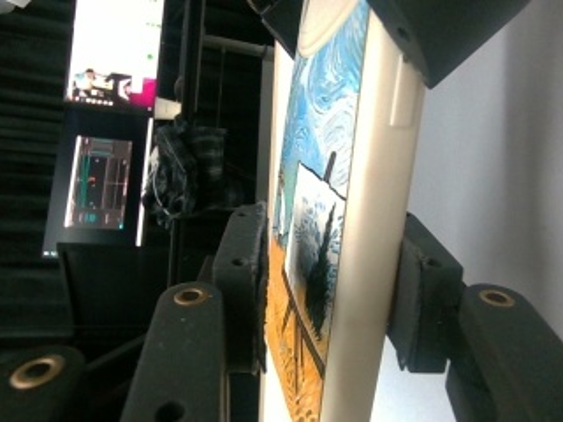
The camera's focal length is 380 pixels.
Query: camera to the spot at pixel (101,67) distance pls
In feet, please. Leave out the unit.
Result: 5.1
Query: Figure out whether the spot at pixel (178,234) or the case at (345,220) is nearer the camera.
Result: case at (345,220)
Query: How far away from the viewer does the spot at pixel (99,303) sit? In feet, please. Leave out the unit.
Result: 4.7
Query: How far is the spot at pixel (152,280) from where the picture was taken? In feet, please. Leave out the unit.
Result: 4.6
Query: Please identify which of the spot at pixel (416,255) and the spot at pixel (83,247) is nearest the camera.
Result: spot at pixel (416,255)
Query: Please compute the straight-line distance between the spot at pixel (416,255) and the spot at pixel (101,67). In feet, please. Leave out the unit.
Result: 5.8
